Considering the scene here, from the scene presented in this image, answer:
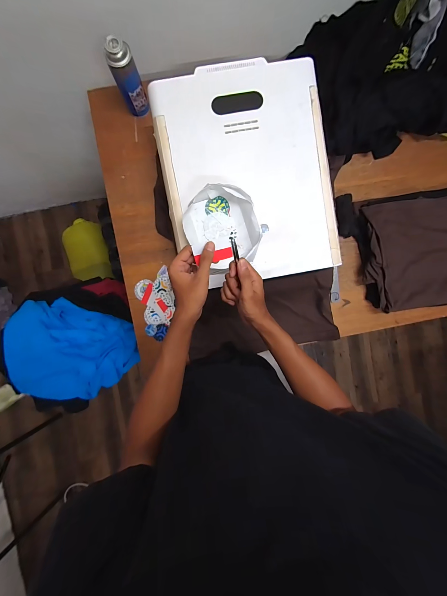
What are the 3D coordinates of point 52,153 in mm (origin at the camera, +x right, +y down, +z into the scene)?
(-969, -821, 1311)

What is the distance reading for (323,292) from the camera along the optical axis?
2.271ft

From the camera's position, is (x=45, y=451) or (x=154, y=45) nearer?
(x=154, y=45)

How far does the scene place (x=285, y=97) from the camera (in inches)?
21.60

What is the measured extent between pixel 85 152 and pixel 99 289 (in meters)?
1.039

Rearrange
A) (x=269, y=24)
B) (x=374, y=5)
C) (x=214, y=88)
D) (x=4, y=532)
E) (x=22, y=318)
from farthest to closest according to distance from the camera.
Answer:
(x=4, y=532) → (x=22, y=318) → (x=269, y=24) → (x=374, y=5) → (x=214, y=88)

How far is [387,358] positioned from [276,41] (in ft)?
5.775

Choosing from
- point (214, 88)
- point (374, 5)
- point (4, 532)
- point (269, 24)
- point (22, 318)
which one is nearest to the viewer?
point (214, 88)

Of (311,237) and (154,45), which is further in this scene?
(154,45)

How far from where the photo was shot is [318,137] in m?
0.557

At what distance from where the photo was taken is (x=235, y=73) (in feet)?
1.796

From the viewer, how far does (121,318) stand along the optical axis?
2.879 ft

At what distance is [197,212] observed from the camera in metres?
0.559

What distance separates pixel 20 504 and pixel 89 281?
1.603 m

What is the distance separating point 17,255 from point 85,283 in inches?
39.94

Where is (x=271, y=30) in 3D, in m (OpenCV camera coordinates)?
(0.143, -0.802, 0.694)

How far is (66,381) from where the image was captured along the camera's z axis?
2.788ft

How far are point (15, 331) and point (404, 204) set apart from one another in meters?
1.334

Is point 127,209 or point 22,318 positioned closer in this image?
point 127,209

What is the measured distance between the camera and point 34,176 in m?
1.372

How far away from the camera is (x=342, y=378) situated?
156.8 cm

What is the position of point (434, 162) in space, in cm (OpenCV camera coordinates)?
(68.5, -44.1, 75.0)

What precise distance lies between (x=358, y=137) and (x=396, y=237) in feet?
1.009
